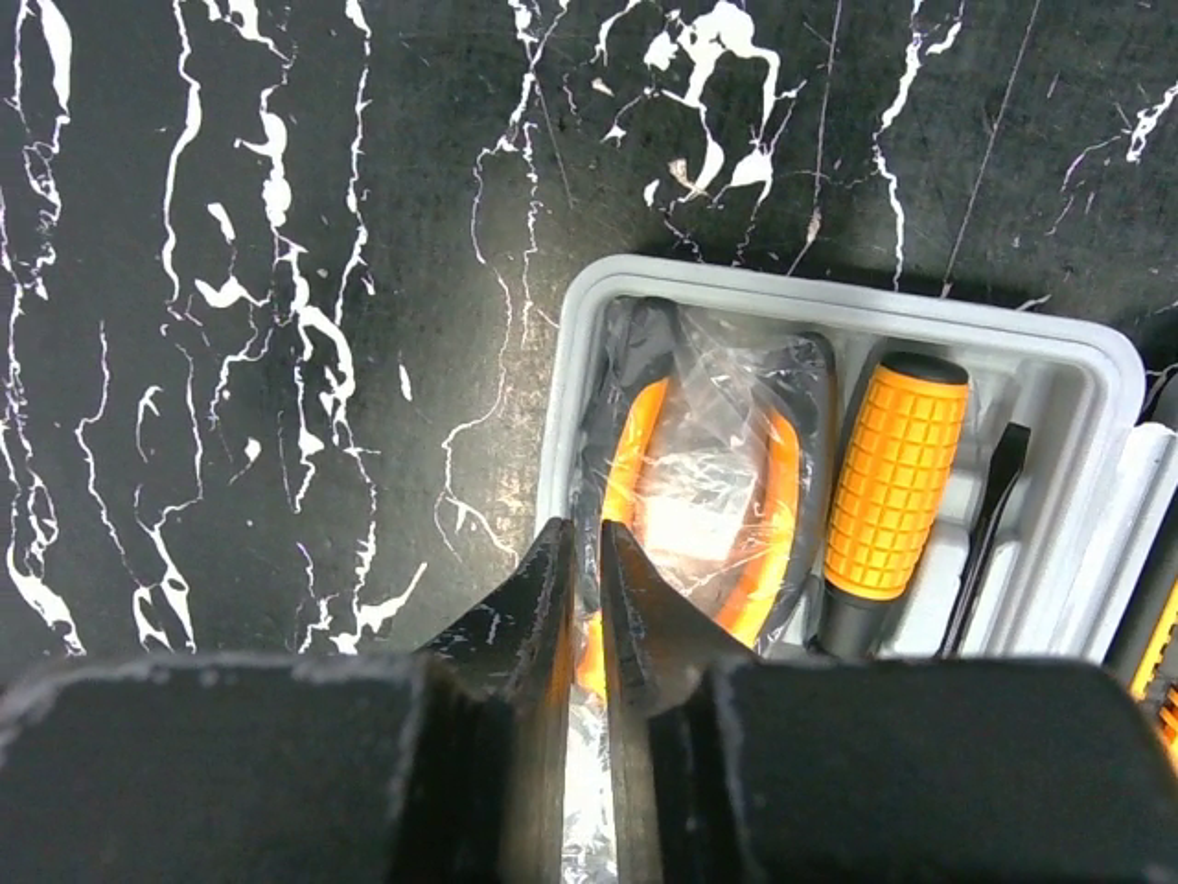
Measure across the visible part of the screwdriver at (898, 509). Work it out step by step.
Real size ≈ 2.1 cm
Edges: (836, 493), (932, 519)
Size in the image = sqrt((932 - 836)^2 + (519 - 493)^2) = 99 px
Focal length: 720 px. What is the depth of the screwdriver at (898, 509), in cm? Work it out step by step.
Distance from the camera = focal length * real size / size in the image = 720 * 2.1 / 99 = 15.3 cm
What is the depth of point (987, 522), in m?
0.161
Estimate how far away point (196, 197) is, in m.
0.202
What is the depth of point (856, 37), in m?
0.155
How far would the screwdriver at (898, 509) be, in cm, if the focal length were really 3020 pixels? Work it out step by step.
Distance from the camera = focal length * real size / size in the image = 3020 * 2.1 / 99 = 64.1 cm
